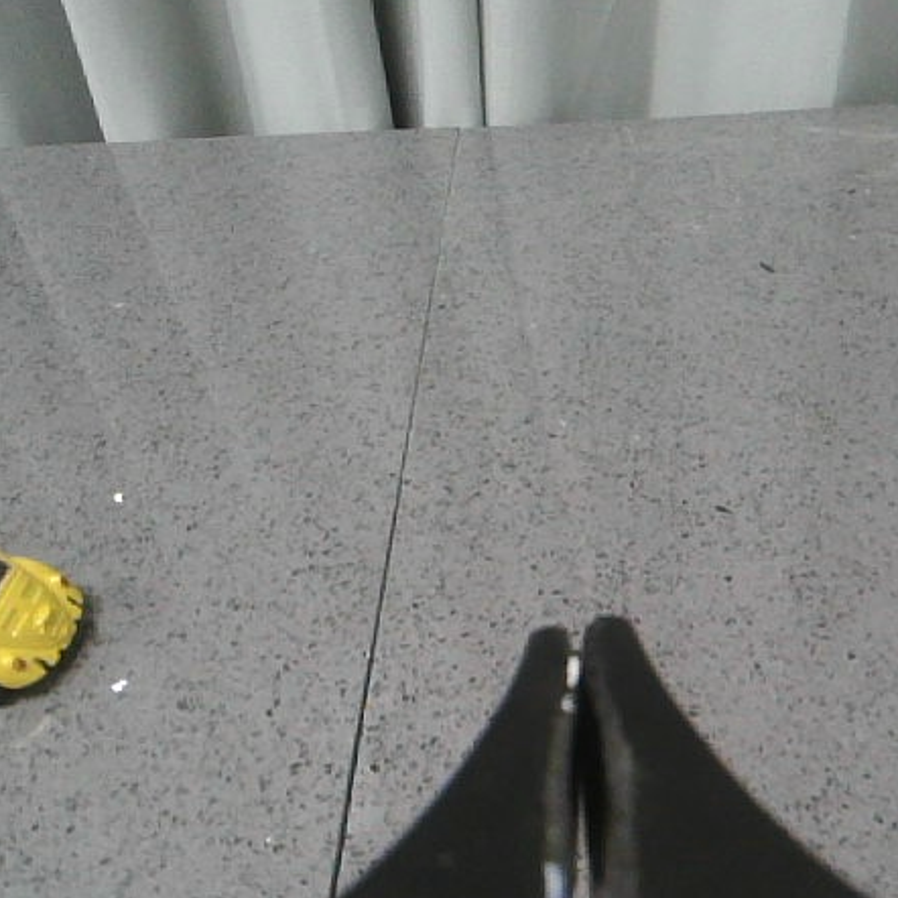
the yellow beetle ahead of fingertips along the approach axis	175 mm
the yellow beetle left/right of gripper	left
